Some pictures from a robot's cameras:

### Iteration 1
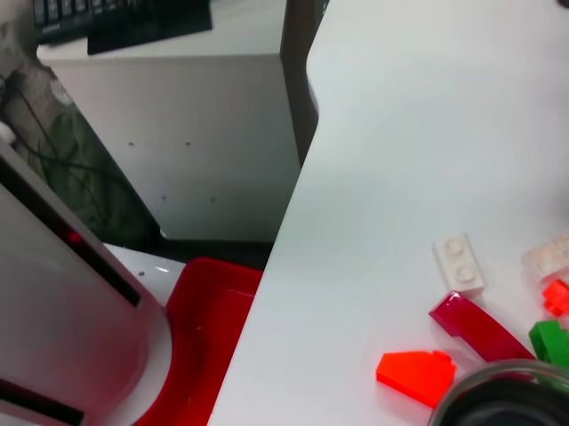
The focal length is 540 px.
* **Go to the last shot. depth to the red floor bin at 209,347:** 32.1 in
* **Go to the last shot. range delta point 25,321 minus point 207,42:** -7.2 in

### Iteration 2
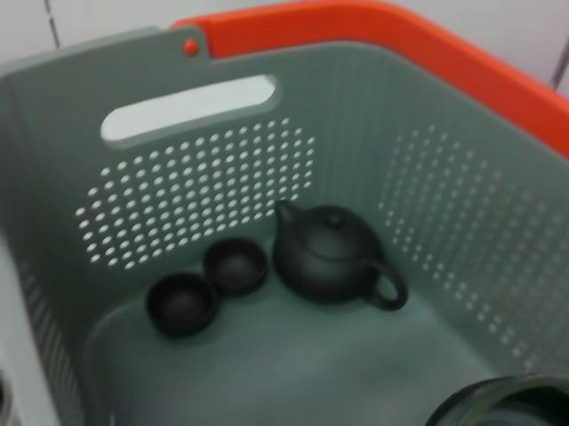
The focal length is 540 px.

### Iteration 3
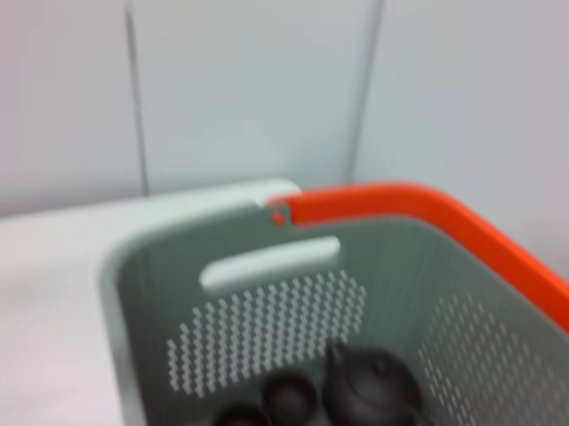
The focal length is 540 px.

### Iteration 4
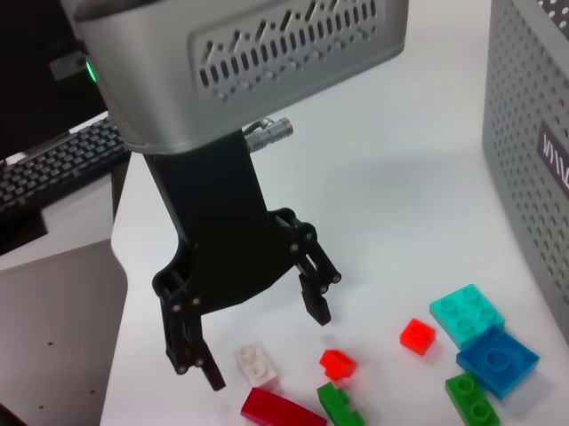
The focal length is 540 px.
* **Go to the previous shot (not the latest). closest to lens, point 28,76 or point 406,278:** point 406,278
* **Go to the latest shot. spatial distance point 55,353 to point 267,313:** 25.2 in
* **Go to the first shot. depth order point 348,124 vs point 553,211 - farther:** point 348,124
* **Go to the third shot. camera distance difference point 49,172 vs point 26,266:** 3.4 in
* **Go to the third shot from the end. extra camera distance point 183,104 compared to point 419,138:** 8.8 in
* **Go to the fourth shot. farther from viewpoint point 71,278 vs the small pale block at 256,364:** point 71,278
